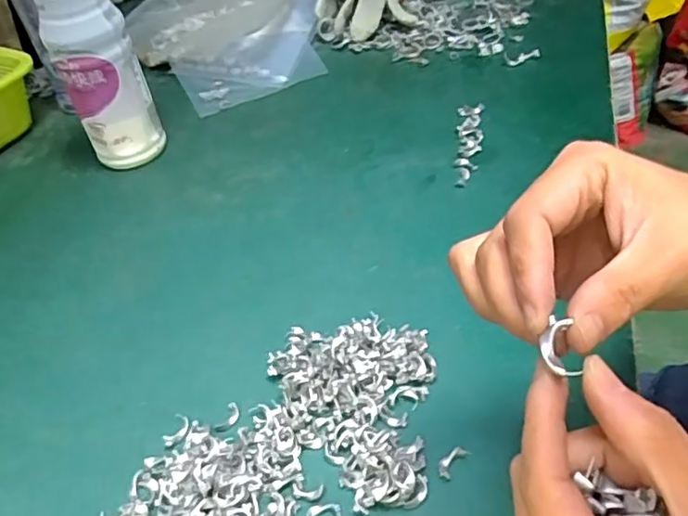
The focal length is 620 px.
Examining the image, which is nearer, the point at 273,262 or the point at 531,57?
the point at 273,262

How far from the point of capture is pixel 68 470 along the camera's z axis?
14.52 inches

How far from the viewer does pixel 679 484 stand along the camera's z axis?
16.7 cm

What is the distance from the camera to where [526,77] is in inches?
24.82

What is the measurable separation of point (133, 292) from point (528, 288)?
0.348 m

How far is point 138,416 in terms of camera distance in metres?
0.392

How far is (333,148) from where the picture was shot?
573mm

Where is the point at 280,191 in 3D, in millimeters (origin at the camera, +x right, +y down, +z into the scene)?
(-55, -58, 537)

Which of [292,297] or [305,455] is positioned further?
[292,297]

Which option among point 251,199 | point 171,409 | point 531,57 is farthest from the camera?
point 531,57

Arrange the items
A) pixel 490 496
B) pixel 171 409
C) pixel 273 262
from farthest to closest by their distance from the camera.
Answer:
pixel 273 262 > pixel 171 409 > pixel 490 496

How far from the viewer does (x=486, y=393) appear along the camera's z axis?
37.5 cm

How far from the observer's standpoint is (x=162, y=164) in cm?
59.3

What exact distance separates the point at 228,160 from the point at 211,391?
25.0cm

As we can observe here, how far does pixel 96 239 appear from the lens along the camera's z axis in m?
0.520

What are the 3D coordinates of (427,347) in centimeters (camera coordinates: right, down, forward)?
(5.4, 5.8, 40.1)

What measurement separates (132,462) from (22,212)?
296mm

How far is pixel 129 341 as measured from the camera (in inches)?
17.29

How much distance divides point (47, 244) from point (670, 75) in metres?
1.666

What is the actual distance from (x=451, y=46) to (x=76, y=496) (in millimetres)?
568

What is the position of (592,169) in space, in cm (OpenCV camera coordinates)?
(8.7, -3.1, 21.6)

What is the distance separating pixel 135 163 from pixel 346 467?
0.379m

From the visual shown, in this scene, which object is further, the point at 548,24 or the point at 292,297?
the point at 548,24
